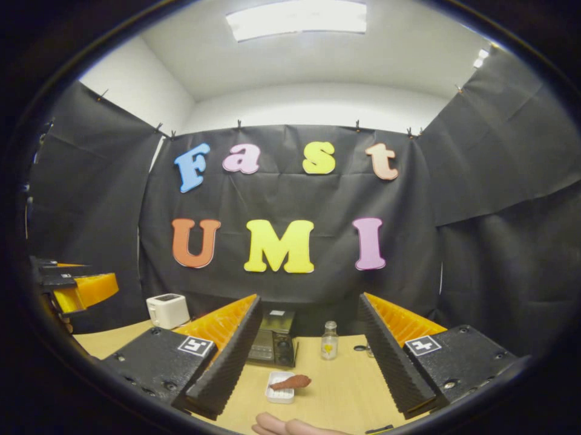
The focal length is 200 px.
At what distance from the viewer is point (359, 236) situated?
0.938m

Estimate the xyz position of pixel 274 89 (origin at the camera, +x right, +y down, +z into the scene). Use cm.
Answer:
(-24.2, -180.0, 189.2)

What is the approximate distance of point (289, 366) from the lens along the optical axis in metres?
0.445

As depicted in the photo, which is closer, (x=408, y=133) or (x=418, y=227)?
(x=418, y=227)

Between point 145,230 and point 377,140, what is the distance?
5.369 feet

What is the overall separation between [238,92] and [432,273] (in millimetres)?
2882

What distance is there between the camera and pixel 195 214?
1.021 meters

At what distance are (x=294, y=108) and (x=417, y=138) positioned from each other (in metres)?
1.252

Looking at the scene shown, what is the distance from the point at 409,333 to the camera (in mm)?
74

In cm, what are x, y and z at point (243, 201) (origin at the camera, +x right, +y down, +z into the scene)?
(-26.2, -10.1, 106.0)

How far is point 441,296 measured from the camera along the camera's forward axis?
71.3 centimetres

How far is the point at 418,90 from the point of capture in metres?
1.731

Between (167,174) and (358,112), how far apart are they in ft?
5.964

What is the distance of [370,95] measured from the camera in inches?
67.78

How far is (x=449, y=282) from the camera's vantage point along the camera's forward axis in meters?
0.677

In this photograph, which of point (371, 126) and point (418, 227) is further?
point (371, 126)

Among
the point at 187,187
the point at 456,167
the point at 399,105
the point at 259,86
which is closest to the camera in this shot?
the point at 456,167

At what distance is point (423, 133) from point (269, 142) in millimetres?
1064

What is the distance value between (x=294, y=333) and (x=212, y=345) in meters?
0.643

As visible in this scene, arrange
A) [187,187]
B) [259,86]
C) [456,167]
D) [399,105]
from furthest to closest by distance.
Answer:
[259,86] > [399,105] > [187,187] > [456,167]

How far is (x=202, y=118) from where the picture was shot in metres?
1.863

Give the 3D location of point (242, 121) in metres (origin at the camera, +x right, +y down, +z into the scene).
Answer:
(-0.355, -0.782, 1.205)
